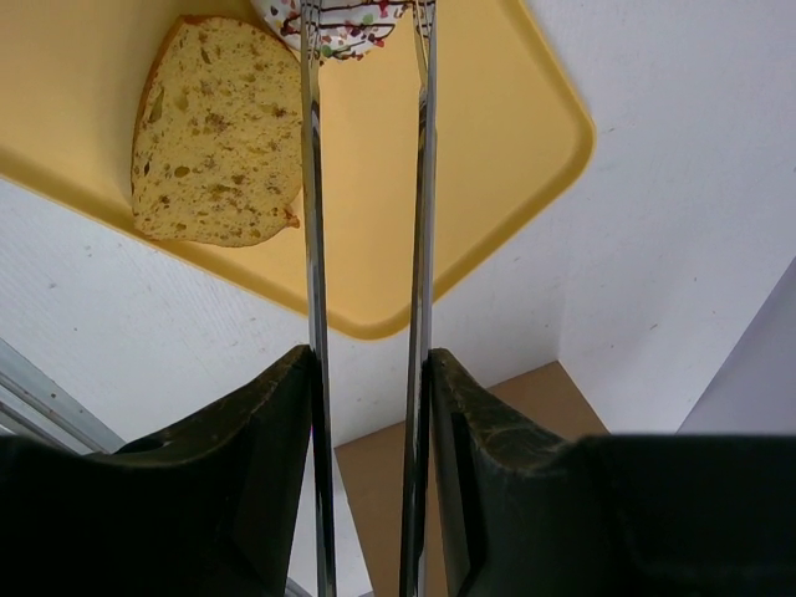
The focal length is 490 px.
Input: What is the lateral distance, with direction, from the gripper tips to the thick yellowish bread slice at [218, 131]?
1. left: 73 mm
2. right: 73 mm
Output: 1
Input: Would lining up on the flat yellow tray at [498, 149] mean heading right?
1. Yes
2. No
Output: 1
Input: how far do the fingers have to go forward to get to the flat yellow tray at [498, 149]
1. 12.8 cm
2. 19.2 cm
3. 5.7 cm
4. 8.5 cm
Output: 2
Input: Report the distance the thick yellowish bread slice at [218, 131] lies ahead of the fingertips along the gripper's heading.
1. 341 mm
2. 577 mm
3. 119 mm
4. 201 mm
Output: 3
